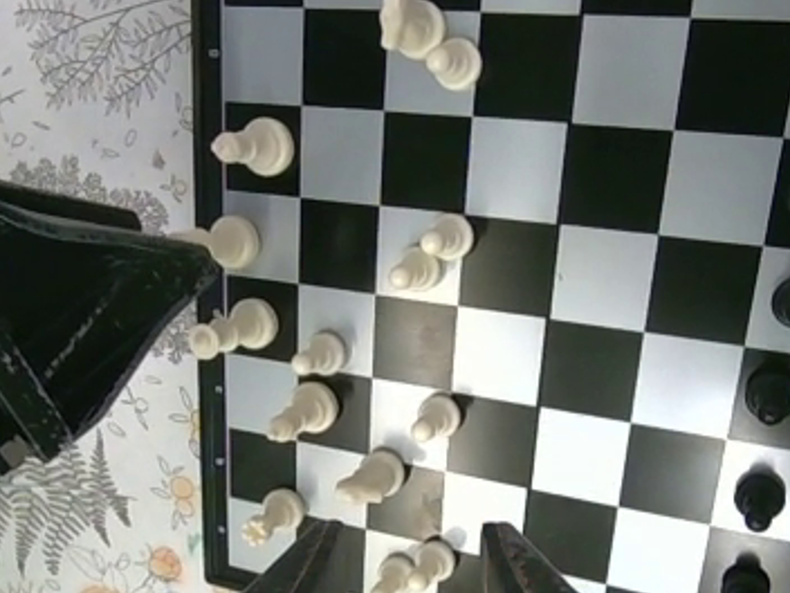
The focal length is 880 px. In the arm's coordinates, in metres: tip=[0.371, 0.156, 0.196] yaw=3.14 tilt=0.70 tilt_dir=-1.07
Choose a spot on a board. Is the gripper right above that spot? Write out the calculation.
Board: at (625, 153)
Spot straight below the gripper: (600, 366)
Error right in the image ≈ 0.006 m
Error up in the image ≈ 0.069 m
Image right, in the arm's axes = (cos(yaw), sin(yaw)) = (cos(3.14), sin(3.14)) = (-1.000, 0.002)
Image up, in the arm's axes = (-sin(yaw), cos(yaw)) = (-0.002, -1.000)
Move = error right × image right + error up × image up = 0.006 × (-1.000, 0.002) + 0.069 × (-0.002, -1.000) = (-0.006, -0.069) m
Goal = tip + move = (0.371, 0.156) + (-0.006, -0.069) = (0.365, 0.087) m
Length of the move = √((-0.006)² + (-0.069)²) = 0.069 m
Lined up (within 0.02 m)? 0.069 ≥ 0.02, so no
